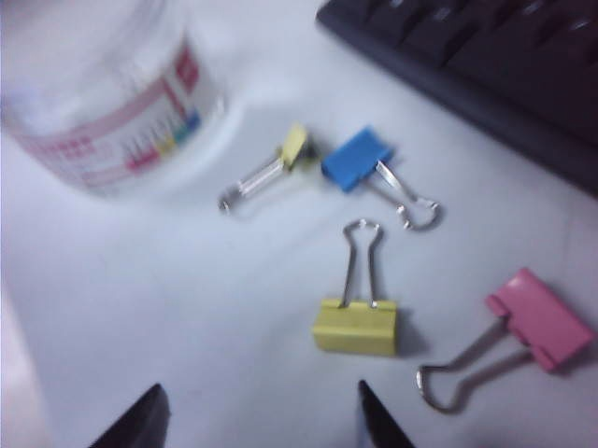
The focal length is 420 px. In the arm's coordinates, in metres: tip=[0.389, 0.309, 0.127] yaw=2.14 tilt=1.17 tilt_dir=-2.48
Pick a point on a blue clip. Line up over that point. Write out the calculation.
Blue clip: pixel (357, 159)
Where the gripper would land: (303, 422)
Offset right in the picture ≈ 0.022 m
Offset up in the picture ≈ 0.095 m
Picture right, in the arm's axes = (cos(yaw), sin(yaw)) = (cos(2.14), sin(2.14)) = (-0.539, 0.842)
Picture up, in the arm's axes = (-sin(yaw), cos(yaw)) = (-0.842, -0.539)
Move = offset right × picture right + offset up × picture up = 0.022 × (-0.539, 0.842) + 0.095 × (-0.842, -0.539) = (-0.092, -0.033) m
Goal = tip + move = (0.389, 0.309) + (-0.092, -0.033) = (0.297, 0.276) m
Distance to move = √((-0.092)² + (-0.033)²) = 0.098 m
Lined up before the move (within 0.02 m)? 0.098 ≥ 0.02, so no
